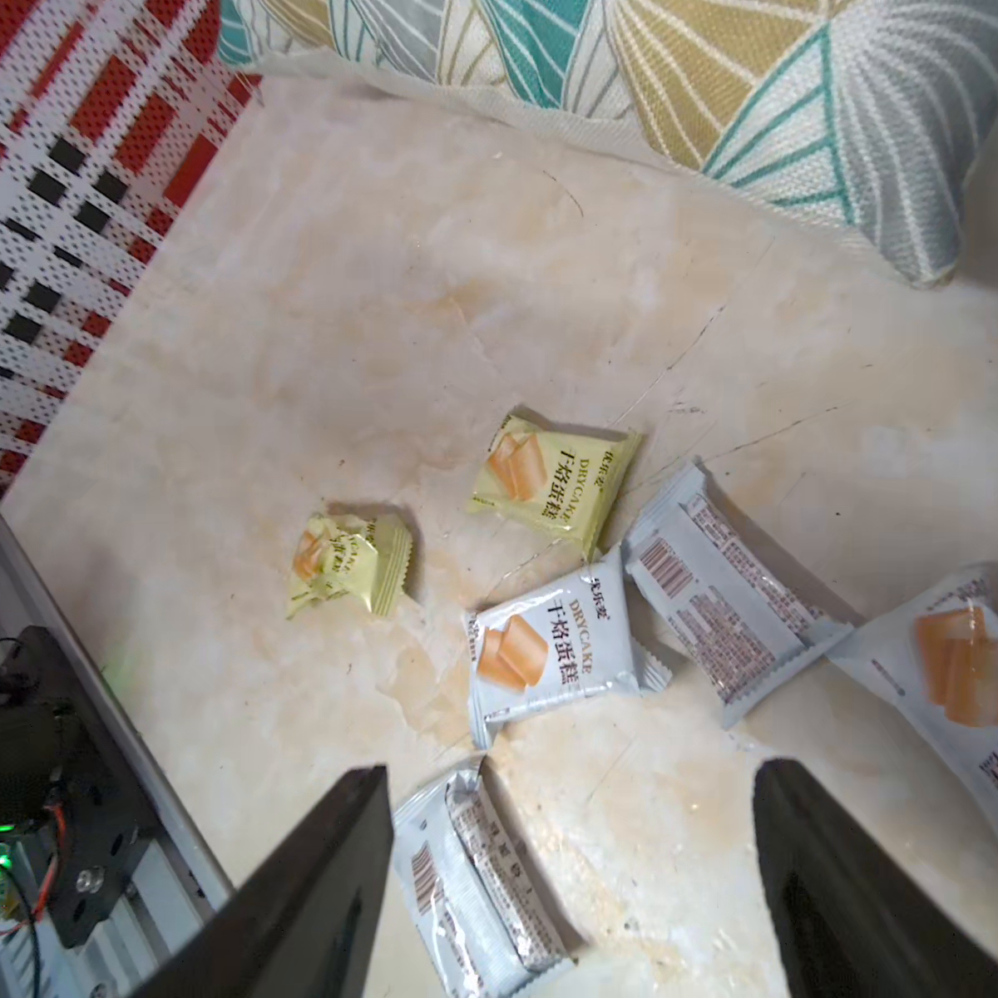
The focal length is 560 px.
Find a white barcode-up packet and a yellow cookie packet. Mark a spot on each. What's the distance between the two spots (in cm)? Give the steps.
White barcode-up packet: at (479, 916), depth ≈ 20.2 cm
Yellow cookie packet: at (352, 555), depth ≈ 26.8 cm
Difference across the image ≈ 13.5 cm
Depth difference = 26.8 − 20.2 = 6.6 cm
Total distance = √(difference across the image² + depth difference²) = √(13.5² + 6.6²) = 15.0 cm
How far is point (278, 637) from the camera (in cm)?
30.5
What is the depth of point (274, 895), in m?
0.066
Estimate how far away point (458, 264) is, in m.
0.335
